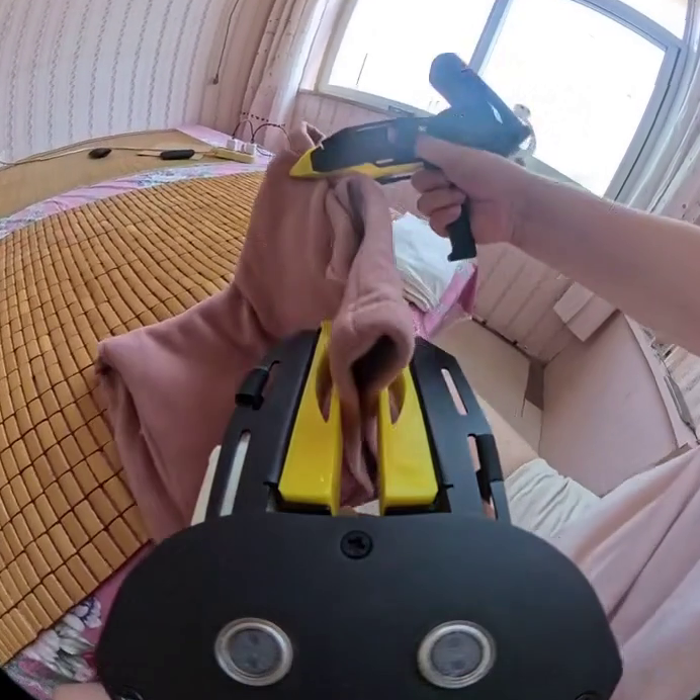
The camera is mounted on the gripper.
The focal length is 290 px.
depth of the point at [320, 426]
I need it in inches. 3.2
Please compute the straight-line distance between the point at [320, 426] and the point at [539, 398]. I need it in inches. 71.1
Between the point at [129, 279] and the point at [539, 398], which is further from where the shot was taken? point at [539, 398]
